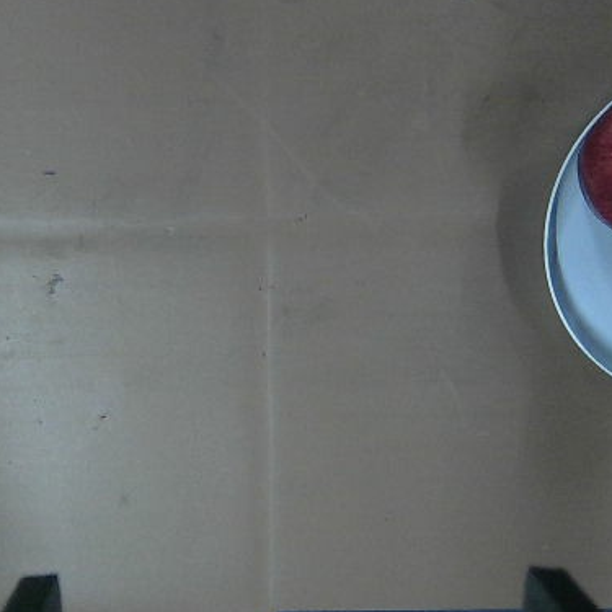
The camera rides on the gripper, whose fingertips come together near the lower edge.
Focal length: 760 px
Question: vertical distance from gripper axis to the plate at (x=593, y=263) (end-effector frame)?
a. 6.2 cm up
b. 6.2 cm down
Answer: a

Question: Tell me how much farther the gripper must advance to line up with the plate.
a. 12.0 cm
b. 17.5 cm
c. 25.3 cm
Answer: c

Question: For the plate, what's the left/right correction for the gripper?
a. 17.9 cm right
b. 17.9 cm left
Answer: a

